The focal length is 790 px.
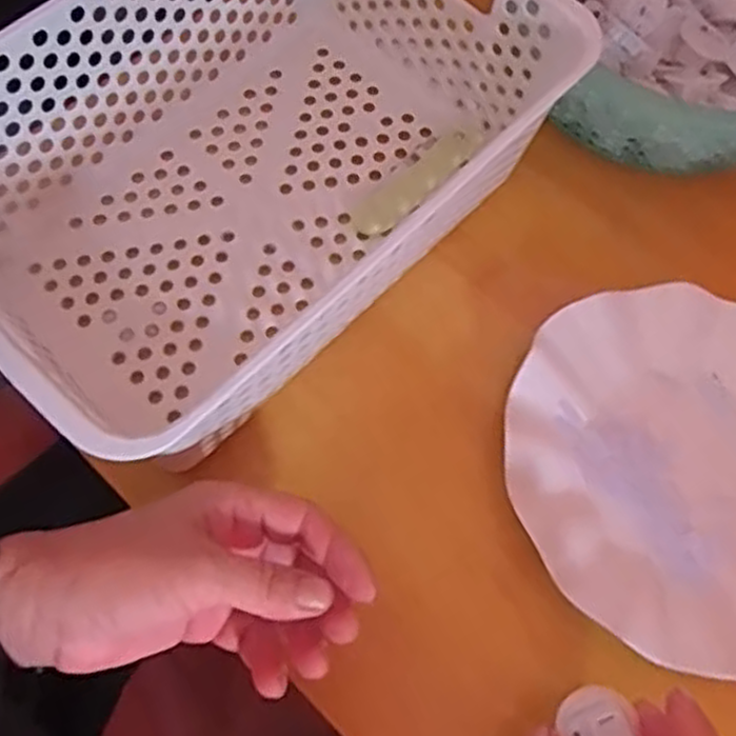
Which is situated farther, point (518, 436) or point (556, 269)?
point (556, 269)

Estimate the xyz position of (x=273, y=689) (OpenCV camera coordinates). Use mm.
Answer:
(-39, 126, 332)

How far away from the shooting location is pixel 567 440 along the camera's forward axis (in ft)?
1.35

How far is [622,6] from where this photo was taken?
1.427 ft

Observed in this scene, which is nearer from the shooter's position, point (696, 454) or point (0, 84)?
point (0, 84)

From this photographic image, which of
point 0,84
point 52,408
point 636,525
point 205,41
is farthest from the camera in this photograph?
point 205,41

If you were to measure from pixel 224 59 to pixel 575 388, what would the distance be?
0.941 feet

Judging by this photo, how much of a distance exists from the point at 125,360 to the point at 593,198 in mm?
287

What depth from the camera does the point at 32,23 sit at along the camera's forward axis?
13.99 inches

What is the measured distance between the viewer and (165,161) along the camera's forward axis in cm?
46.3

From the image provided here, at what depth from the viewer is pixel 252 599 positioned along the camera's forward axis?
30.8 cm

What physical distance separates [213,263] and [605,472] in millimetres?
236

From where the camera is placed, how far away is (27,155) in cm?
40.8

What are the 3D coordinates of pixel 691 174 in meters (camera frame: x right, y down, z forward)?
(0.191, -0.118, 0.471)

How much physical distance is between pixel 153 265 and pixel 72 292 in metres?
0.05

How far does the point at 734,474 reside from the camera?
1.368 ft

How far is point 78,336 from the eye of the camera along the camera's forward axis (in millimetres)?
420

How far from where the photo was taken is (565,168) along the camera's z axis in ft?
1.56

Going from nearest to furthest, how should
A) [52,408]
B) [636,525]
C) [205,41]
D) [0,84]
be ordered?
[52,408] < [0,84] < [636,525] < [205,41]

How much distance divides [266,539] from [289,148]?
242 mm

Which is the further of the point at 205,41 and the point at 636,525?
the point at 205,41

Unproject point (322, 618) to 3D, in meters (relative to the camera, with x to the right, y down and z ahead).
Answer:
(-0.019, 0.098, 0.329)

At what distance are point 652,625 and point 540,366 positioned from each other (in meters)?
0.13
